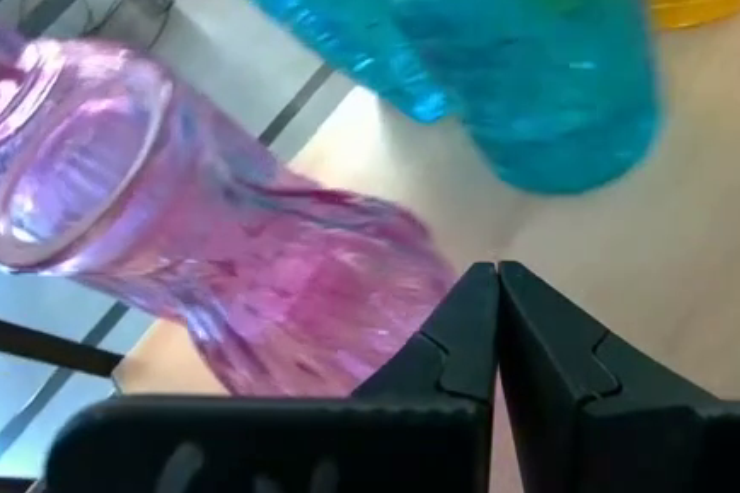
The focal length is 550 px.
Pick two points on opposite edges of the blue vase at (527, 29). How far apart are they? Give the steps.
Physical size ~ 5.7 cm
Edges: (417, 52), (643, 6)
Size in the image = sqrt((643 - 417)**2 + (52 - 6)**2) = 231 px
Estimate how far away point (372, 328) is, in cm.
14.4
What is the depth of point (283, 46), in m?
1.991
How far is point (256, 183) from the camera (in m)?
0.136
